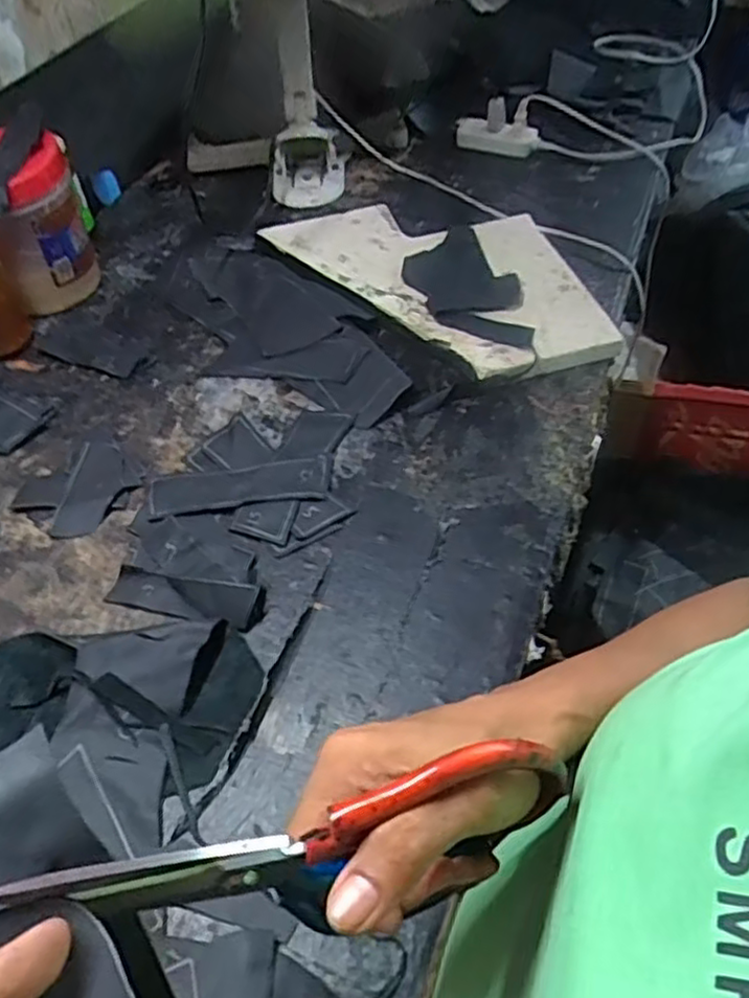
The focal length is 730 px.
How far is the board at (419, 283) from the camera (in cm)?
72.5
